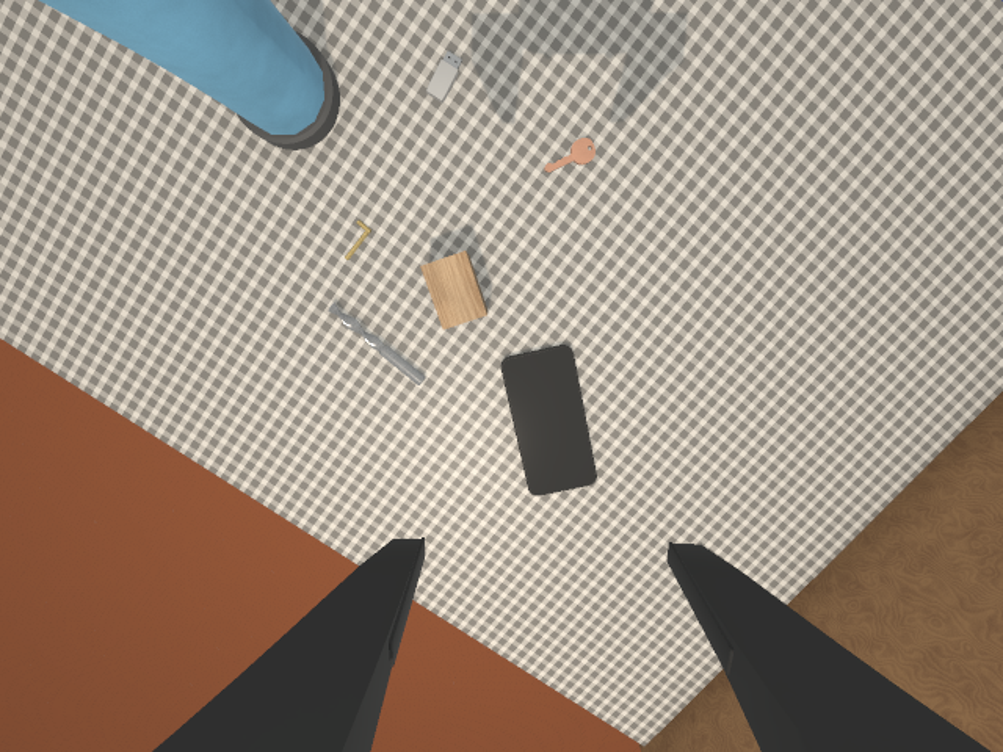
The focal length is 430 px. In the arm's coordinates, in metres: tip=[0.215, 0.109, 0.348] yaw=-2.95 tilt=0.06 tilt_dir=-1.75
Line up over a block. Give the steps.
Block: at (455, 290)
Going straight down, the gripper lands at: (510, 353)
Gap right in the picture ~ -0.049 m
Gap up in the picture ~ 0.061 m
Picture right, in the arm's axes = (cos(yaw), sin(yaw)) = (cos(-2.95), sin(-2.95)) = (-0.982, -0.190)
Picture up, in the arm's axes = (-sin(yaw), cos(yaw)) = (0.190, -0.982)
Move = gap right * picture right + gap up * picture up = -0.049 * (-0.982, -0.190) + 0.061 * (0.190, -0.982) = (0.060, -0.051) m
Target = tip + move = (0.215, 0.109) + (0.060, -0.051) = (0.275, 0.058) m
Distance to move = sqrt(0.060**2 + (-0.051)**2) = 0.079 m
Already lined up (within 0.02 m)? 0.079 >= 0.02, so no
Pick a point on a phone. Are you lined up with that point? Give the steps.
Phone: at (549, 420)
Going straight down, the gripper lands at: (510, 353)
Gap right in the picture ~ 0.040 m
Gap up in the picture ~ -0.067 m
Picture right, in the arm's axes = (cos(yaw), sin(yaw)) = (cos(-2.95), sin(-2.95)) = (-0.982, -0.190)
Picture up, in the arm's axes = (-sin(yaw), cos(yaw)) = (0.190, -0.982)
Move = gap right * picture right + gap up * picture up = 0.040 * (-0.982, -0.190) + (-0.067) * (0.190, -0.982) = (-0.052, 0.058) m
Target = tip + move = (0.215, 0.109) + (-0.052, 0.058) = (0.163, 0.167) m
Distance to move = sqrt((-0.052)**2 + 0.058**2) = 0.078 m
Lined up (within 0.02 m)? 0.078 >= 0.02, so no
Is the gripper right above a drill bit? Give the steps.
Drill bit: at (380, 347)
Going straight down, the gripper lands at: (510, 353)
Gap right in the picture ~ -0.128 m
Gap up in the picture ~ 0.007 m
Picture right, in the arm's axes = (cos(yaw), sin(yaw)) = (cos(-2.95), sin(-2.95)) = (-0.982, -0.190)
Picture up, in the arm's axes = (-sin(yaw), cos(yaw)) = (0.190, -0.982)
Move = gap right * picture right + gap up * picture up = -0.128 * (-0.982, -0.190) + 0.007 * (0.190, -0.982) = (0.127, 0.017) m
Target = tip + move = (0.215, 0.109) + (0.127, 0.017) = (0.342, 0.126) m
Distance to move = sqrt(0.127**2 + 0.017**2) = 0.128 m
Lined up (within 0.02 m)? 0.128 >= 0.02, so no
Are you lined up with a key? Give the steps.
Key: at (575, 155)
Going straight down, the gripper lands at: (510, 353)
Gap right in the picture ~ 0.057 m
Gap up in the picture ~ 0.183 m
Picture right, in the arm's axes = (cos(yaw), sin(yaw)) = (cos(-2.95), sin(-2.95)) = (-0.982, -0.190)
Picture up, in the arm's axes = (-sin(yaw), cos(yaw)) = (0.190, -0.982)
Move = gap right * picture right + gap up * picture up = 0.057 * (-0.982, -0.190) + 0.183 * (0.190, -0.982) = (-0.021, -0.191) m
Target = tip + move = (0.215, 0.109) + (-0.021, -0.191) = (0.194, -0.082) m
Distance to move = sqrt((-0.021)**2 + (-0.191)**2) = 0.192 m
Lined up (within 0.02 m)? 0.192 >= 0.02, so no
